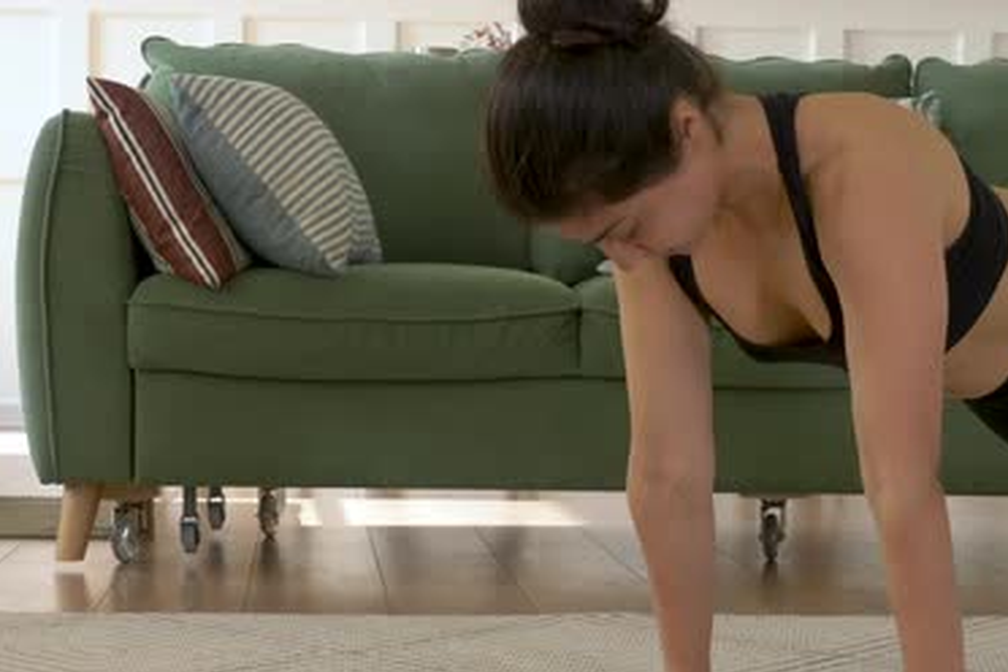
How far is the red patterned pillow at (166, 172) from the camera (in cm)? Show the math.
Edges: (89, 77), (218, 288)
True size ≈ 36.1 cm
Size in the image = √((218 − 89)² + (288 − 77)²) = 247 px
Focal length ≈ 2000 px
Distance from the camera = focal length × true size ÷ size in the image = 2000 × 36.1 ÷ 247 = 292.3 cm
